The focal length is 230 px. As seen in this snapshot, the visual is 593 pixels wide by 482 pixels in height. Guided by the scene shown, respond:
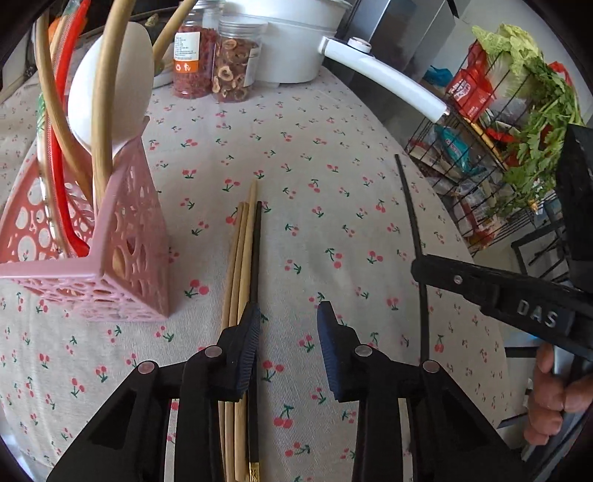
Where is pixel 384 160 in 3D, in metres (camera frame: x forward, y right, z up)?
(0.274, 0.129, 0.122)

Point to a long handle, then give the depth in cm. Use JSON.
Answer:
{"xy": [382, 78], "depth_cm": 23.4}

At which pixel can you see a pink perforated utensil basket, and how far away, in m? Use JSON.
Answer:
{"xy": [122, 267], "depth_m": 0.068}

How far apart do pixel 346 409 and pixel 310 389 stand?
1.30 inches

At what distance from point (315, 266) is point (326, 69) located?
491 millimetres

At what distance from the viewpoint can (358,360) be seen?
0.07 metres

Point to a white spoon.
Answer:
(134,80)

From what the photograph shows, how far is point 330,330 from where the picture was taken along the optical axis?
0.302ft

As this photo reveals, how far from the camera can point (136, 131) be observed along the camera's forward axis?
2.62 inches

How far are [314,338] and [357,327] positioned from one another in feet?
0.12

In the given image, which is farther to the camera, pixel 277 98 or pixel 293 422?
pixel 277 98

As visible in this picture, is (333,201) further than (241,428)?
Yes

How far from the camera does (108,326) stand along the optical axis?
11.5cm

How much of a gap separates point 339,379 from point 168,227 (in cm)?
15.8

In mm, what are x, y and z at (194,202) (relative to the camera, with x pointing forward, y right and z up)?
(176, -80, 40)

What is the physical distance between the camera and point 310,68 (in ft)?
0.90

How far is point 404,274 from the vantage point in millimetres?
196

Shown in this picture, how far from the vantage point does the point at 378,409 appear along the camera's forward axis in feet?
0.17

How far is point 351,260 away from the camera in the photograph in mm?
188

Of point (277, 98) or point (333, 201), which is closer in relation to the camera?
point (333, 201)
